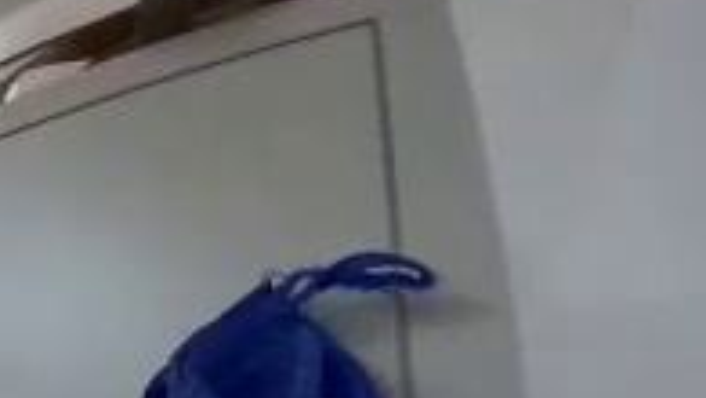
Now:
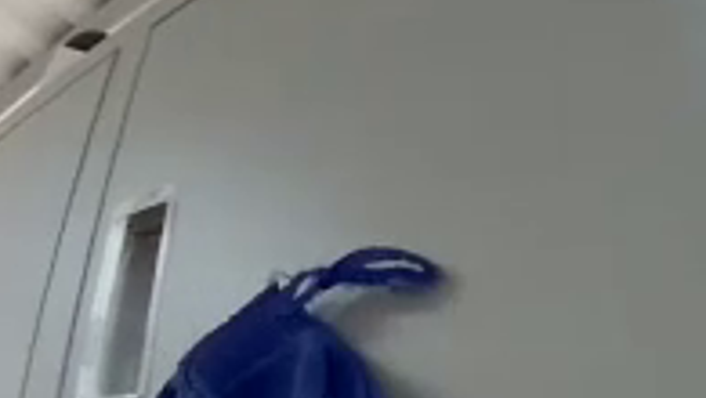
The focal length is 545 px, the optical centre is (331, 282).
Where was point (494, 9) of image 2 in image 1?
hidden
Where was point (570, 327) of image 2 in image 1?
out of view
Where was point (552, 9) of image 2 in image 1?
hidden
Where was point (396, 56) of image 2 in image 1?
[104, 365]
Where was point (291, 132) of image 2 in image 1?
out of view
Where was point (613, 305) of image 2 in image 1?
out of view
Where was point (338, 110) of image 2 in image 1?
out of view
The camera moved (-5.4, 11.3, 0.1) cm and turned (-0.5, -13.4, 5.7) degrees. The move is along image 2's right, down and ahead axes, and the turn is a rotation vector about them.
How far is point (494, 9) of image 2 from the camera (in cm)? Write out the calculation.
Same point in image 1: hidden, so can't triangulate
Depth ≈ 17.1 cm
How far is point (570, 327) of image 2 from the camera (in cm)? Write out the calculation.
Same point in image 1: out of view, so can't triangulate
Depth ≈ 12.0 cm
